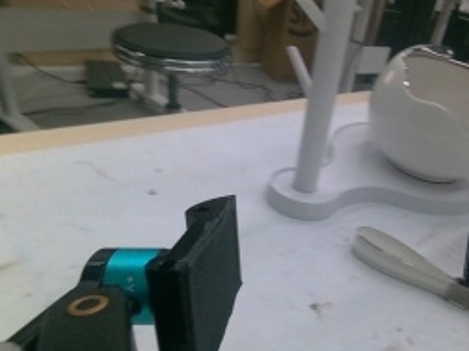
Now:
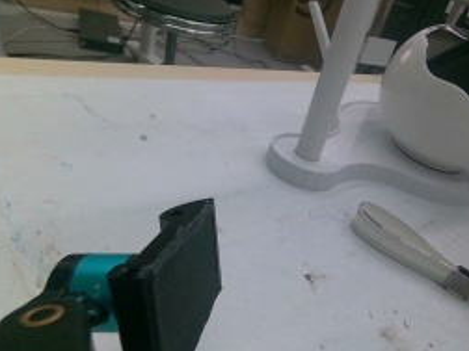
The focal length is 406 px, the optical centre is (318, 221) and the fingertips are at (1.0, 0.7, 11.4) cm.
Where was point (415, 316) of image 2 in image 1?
[419, 332]
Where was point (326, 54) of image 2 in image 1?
[309, 90]
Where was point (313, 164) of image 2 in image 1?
[310, 195]
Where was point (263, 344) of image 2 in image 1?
out of view
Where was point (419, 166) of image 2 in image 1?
[414, 181]
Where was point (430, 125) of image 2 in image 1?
[418, 142]
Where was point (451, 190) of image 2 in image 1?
[447, 200]
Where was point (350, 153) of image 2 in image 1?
[346, 178]
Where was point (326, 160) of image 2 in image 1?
[322, 190]
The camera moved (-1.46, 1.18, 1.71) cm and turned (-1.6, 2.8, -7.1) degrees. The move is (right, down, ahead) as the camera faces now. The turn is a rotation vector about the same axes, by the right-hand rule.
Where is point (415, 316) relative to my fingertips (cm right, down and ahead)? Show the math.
Match in image 1: (419, 332)
Lens distortion: small
With the camera's turn undone = (419, 332) rotated by (1.6, -2.8, 7.1) degrees = (384, 329)
Parallax in x = 384 - 415 = -31 px
Pixels from centre = 384 - 318 = 66 px
Depth = (focal length × move right - pixels from centre × move ahead) / parallax = (406 × (-1.46) - 66 × 1.71) / (-31) = (-592.76 - 112.86) / (-31) = -705.62 / (-31) = 22.8 cm
Right of the camera = (x - centre x) × depth / focal length = (415 - 318) × 22.8 / 406 = 5.4 cm
Down from the camera = (y - centre y) × depth / focal length = (316 - 221) × 22.8 / 406 = 5.3 cm
From the fingertips = (right, down, depth) - fingertips = (5.4, 5.3, 22.8) - (1.0, 0.7, 11.4) = (4.4, 4.6, 11.4) cm
Is that point where the fingertips would close? no
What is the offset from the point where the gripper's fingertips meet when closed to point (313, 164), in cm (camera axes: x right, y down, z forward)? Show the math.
Match in image 1: (310, 195)
Lens distortion: small
With the camera's turn undone = (310, 195) rotated by (1.6, -2.8, 7.1) degrees = (294, 182)
Parallax in x = 294 - 313 = -19 px
Pixels from centre = 294 - 318 = -24 px
Depth = (focal length × move right - pixels from centre × move ahead) / parallax = (406 × (-1.46) - (-24) × 1.71) / (-19) = (-592.76 - (-41.04)) / (-19) = -551.72 / (-19) = 29.0 cm
Right of the camera = (x - centre x) × depth / focal length = (313 - 318) × 29.0 / 406 = -0.4 cm
Down from the camera = (y - centre y) × depth / focal length = (164 - 221) × 29.0 / 406 = -4.1 cm
From the fingertips = (right, down, depth) - fingertips = (-0.4, -4.1, 29.0) - (1.0, 0.7, 11.4) = (-1.4, -4.8, 17.6) cm
Is that point where the fingertips would close? no
